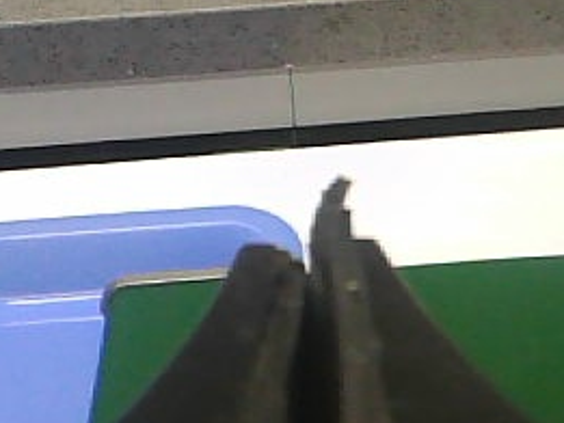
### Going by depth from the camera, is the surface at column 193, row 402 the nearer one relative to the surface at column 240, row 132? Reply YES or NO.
YES

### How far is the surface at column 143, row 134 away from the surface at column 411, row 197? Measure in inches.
That's roughly 6.3 inches.

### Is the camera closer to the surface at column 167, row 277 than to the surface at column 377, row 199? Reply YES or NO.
YES

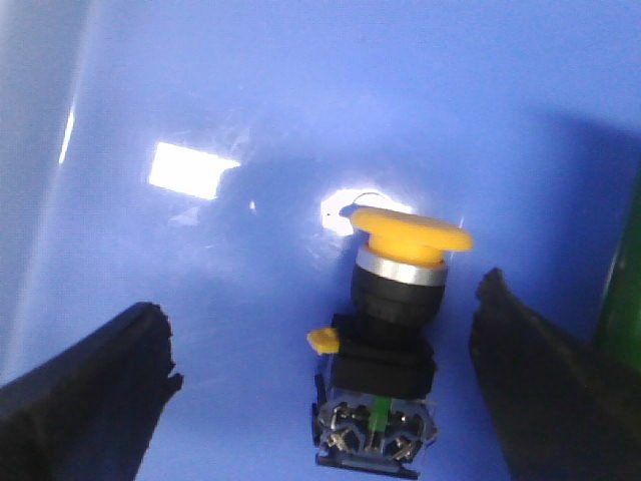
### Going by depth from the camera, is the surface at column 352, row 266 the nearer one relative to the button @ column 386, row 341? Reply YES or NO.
NO

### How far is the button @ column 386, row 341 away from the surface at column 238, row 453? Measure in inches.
That's roughly 2.9 inches.

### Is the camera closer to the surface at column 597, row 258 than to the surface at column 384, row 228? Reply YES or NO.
NO

